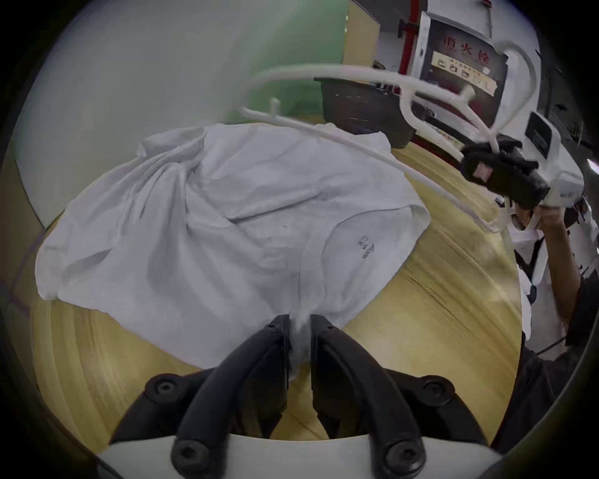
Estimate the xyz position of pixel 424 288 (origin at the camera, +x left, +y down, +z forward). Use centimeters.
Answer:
(-12.3, 4.7, 14.4)

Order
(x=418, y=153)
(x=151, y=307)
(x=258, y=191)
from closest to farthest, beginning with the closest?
(x=151, y=307), (x=258, y=191), (x=418, y=153)

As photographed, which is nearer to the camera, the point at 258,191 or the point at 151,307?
the point at 151,307

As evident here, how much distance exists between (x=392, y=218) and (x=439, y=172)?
1.225 feet

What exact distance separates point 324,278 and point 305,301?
0.026 m

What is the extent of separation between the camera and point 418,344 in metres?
0.110

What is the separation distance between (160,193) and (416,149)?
2.260ft

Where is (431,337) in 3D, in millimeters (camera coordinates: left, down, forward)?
(-115, 85, 112)

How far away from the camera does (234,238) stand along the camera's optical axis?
0.503 feet

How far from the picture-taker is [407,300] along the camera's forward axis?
0.136 metres

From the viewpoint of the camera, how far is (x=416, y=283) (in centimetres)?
14.7

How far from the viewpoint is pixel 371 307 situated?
0.133m

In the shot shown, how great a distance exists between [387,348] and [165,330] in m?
0.172

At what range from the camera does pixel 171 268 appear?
126mm

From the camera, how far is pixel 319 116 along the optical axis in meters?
0.570

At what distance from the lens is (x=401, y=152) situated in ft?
1.343

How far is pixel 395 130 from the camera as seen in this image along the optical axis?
0.369 meters

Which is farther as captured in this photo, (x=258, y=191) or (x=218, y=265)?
(x=258, y=191)

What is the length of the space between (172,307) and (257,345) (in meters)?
0.090

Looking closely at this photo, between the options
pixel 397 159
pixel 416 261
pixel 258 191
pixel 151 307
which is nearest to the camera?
pixel 151 307

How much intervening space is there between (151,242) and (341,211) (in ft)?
0.646

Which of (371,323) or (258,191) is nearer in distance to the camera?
(371,323)

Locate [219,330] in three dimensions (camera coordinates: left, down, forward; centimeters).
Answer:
(5.7, 6.4, 10.8)
